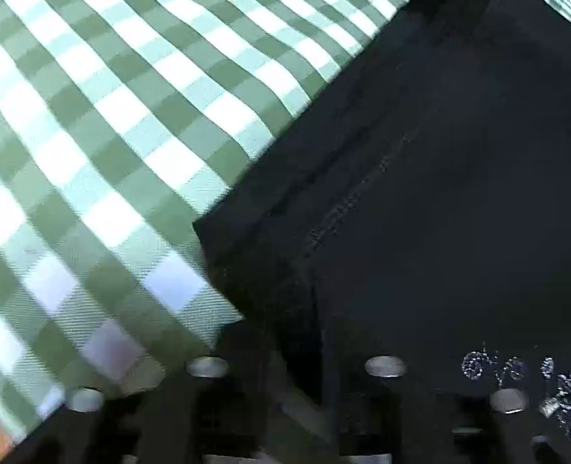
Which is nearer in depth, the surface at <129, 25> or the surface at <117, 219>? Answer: The surface at <117, 219>
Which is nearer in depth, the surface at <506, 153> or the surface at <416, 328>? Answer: The surface at <416, 328>
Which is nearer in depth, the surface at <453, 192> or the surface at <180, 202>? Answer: The surface at <180, 202>
